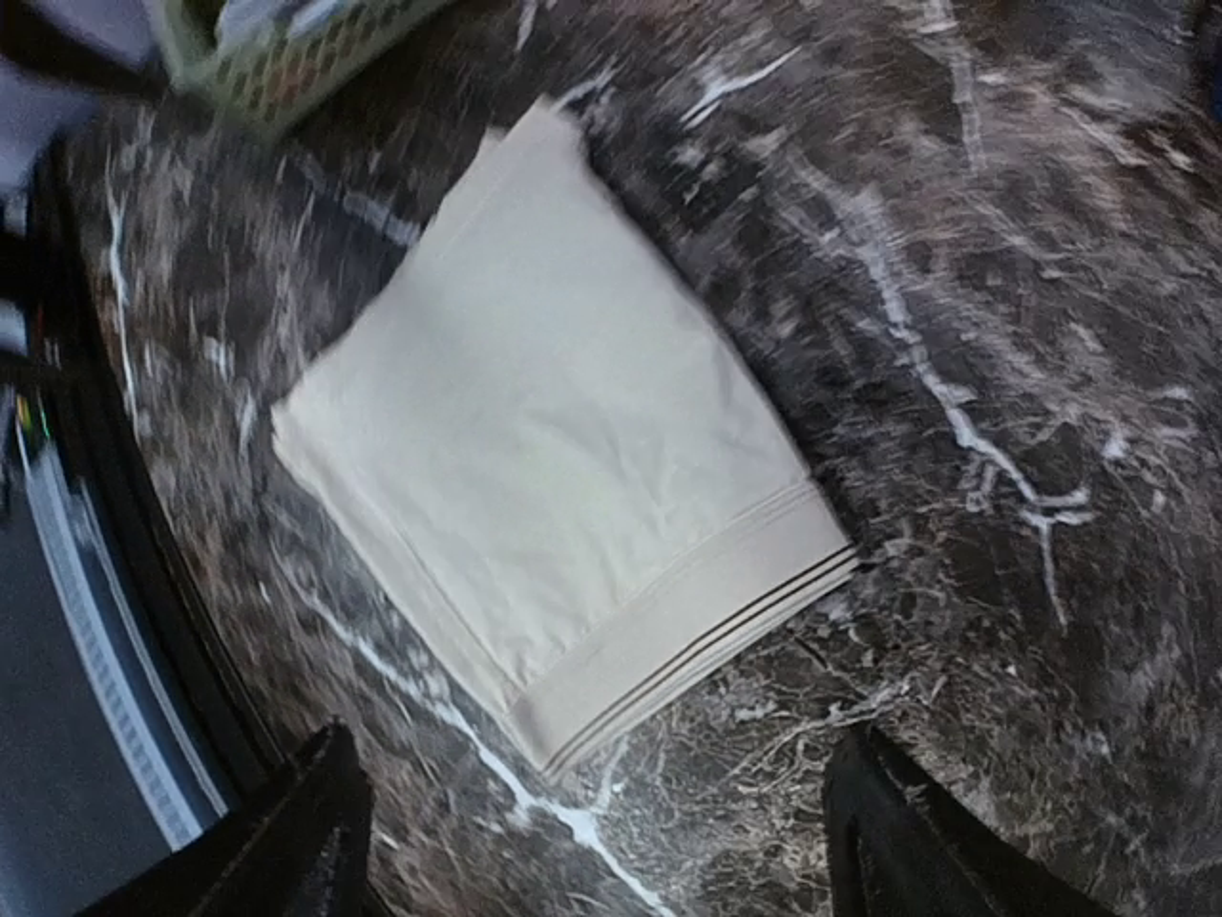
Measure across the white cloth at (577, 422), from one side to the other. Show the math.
True span: about 17.4 cm
Opposite edges: (372, 568), (714, 326)
Span in pixels = sqrt((714 - 372)^2 + (568 - 326)^2) = 419 px
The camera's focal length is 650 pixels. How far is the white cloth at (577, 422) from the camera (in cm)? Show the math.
Depth = focal length * true span / span in pixels = 650 * 17.4 / 419 = 27.0 cm
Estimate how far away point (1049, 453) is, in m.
0.215
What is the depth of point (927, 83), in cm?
24.9
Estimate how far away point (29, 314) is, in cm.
37.6
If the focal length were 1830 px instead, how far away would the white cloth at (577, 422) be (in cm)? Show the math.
Depth = focal length * true span / span in pixels = 1830 * 17.4 / 419 = 76.0 cm
